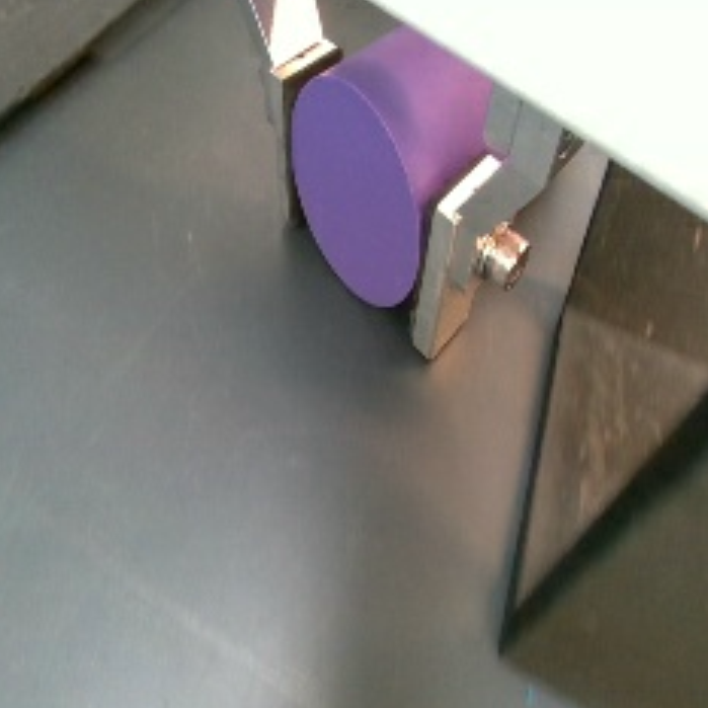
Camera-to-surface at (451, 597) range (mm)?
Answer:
110 millimeters
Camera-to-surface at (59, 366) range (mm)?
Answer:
132 millimeters
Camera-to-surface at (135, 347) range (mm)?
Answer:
136 millimeters
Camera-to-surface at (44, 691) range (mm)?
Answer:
96 millimeters
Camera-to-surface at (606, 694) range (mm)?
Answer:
91 millimeters
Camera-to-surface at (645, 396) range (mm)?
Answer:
129 millimeters
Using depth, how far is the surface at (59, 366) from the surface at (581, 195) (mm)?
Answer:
180 millimeters
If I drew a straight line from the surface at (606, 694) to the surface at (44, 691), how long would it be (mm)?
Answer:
112 millimeters
